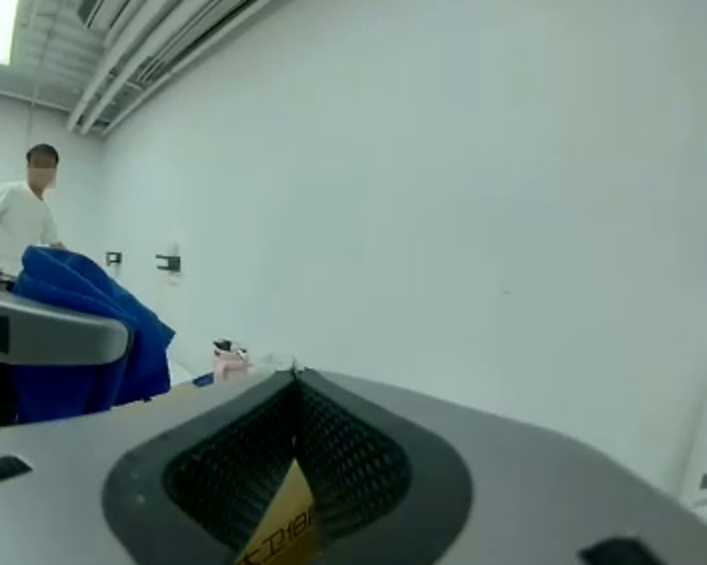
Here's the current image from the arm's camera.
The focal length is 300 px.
1. Pixel (x=51, y=359) and pixel (x=345, y=311): distance in m?
Roughly 0.981 meters.
2. Checking: how far is pixel (x=211, y=79) from my camera right now in m?
It's 1.472 meters away.
3. please estimate depth for pixel (x=281, y=139)
Use m.
Close to 1.203 meters.
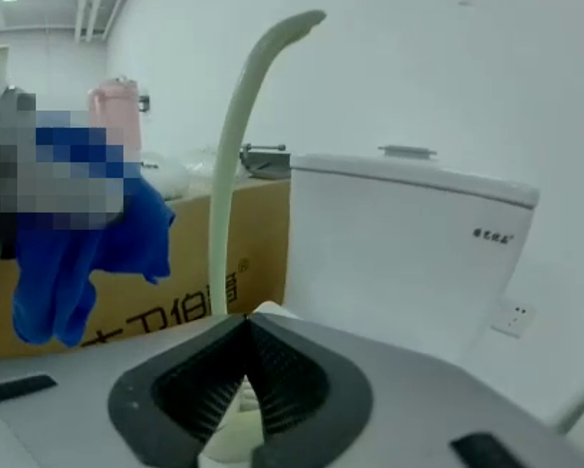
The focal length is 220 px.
4. The cloth located at (x=91, y=227) and pixel (x=248, y=300): distance in m?
Roughly 0.489 meters.
5. Checking: how far is pixel (x=360, y=320) from my camera right now in m?
It's 0.373 meters away.
6. please estimate depth for the cloth located at (x=91, y=227)
Use m.
Close to 0.095 meters.
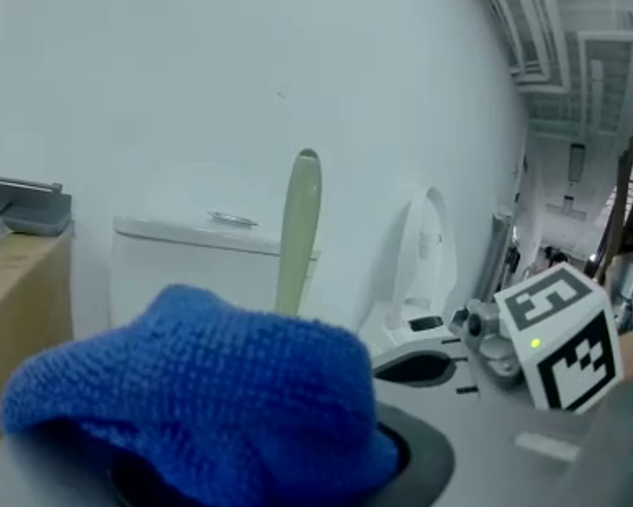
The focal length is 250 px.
7. Pixel (x=234, y=44) and pixel (x=466, y=141): distance in m?
Roughly 1.336 meters.
8. Checking: how far is pixel (x=282, y=43) from my camera right now in m?
It's 0.509 meters away.
9. please estimate depth for pixel (x=234, y=44)
Use m.
Close to 0.442 meters.
